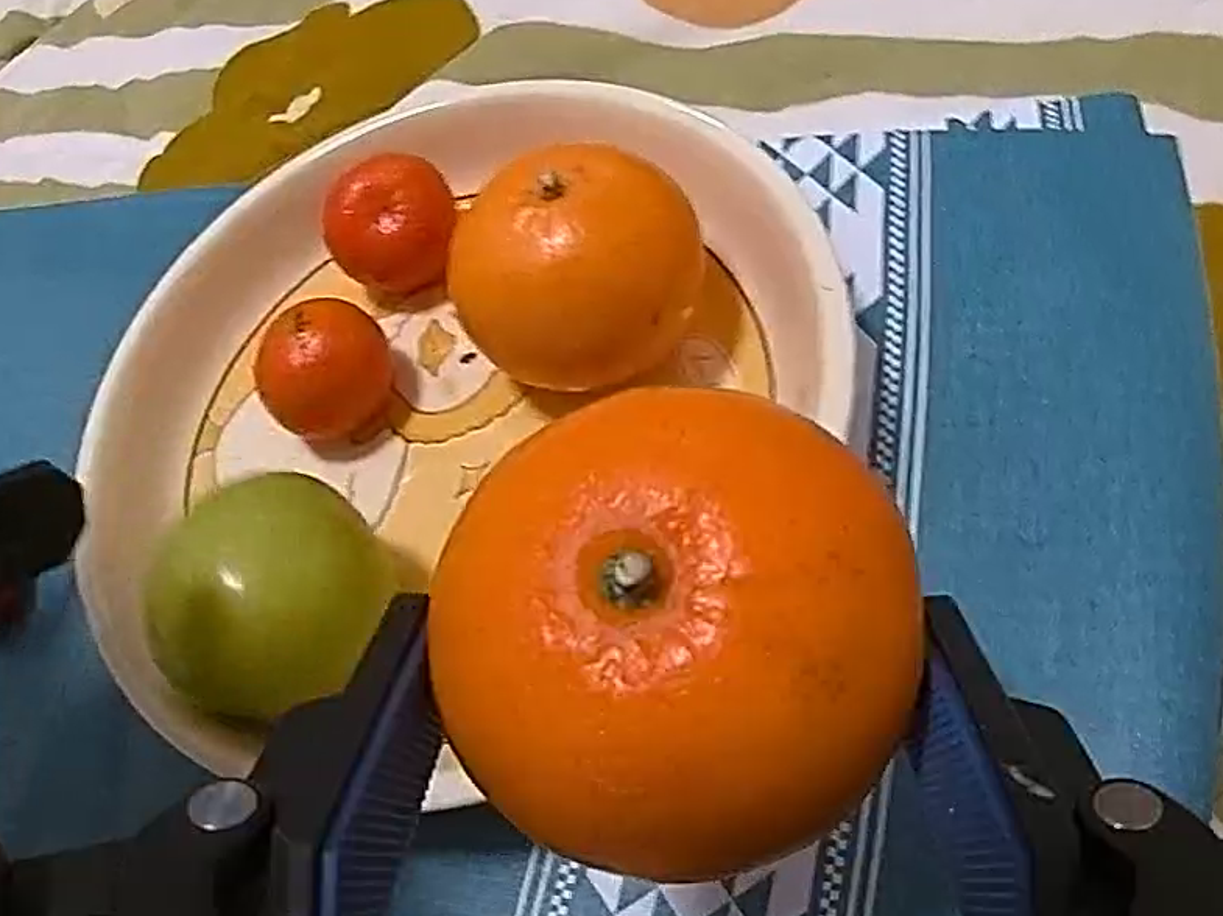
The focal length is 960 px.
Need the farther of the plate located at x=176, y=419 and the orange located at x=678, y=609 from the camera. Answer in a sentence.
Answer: From the camera's viewpoint, the farther of the plate located at x=176, y=419 and the orange located at x=678, y=609 is the plate.
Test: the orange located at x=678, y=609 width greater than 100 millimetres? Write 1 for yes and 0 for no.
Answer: 0
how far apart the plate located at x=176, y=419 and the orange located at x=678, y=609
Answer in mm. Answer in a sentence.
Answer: distance from the plate located at x=176, y=419 to the orange located at x=678, y=609 is roughly 212 millimetres
